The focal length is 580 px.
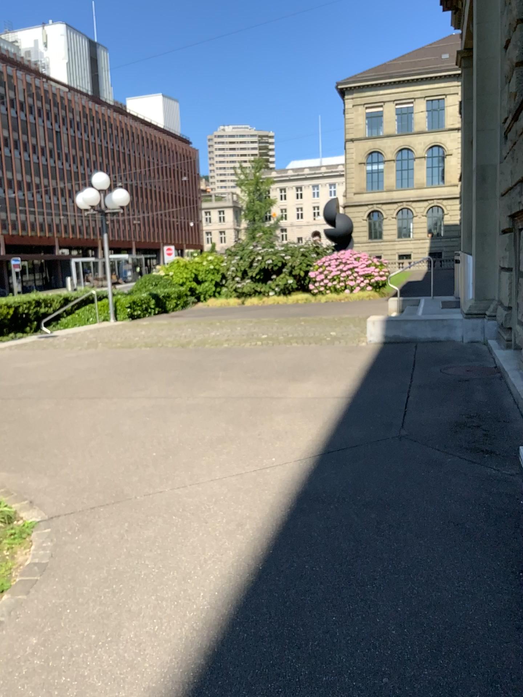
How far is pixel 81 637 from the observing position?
2.41 meters

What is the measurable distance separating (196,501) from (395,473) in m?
1.34

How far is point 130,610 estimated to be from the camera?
8.46ft

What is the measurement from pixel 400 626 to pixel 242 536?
3.52 feet

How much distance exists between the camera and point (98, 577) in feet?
9.34

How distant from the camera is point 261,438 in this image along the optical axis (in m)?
4.83

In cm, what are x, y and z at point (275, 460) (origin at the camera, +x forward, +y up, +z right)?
(433, -88, 11)

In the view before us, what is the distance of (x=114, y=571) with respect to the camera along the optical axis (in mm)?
2895

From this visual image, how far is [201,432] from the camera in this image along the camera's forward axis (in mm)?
4992

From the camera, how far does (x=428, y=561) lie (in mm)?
2842

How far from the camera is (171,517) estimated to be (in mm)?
3467

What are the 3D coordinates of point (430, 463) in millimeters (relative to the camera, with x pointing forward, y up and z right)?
(4062, -848, 1181)

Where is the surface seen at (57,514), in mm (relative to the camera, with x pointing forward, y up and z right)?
(3529, -1049, -1226)

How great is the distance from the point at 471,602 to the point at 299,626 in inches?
29.6

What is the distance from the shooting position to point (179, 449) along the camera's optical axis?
4.61m

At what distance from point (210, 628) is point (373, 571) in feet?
2.72
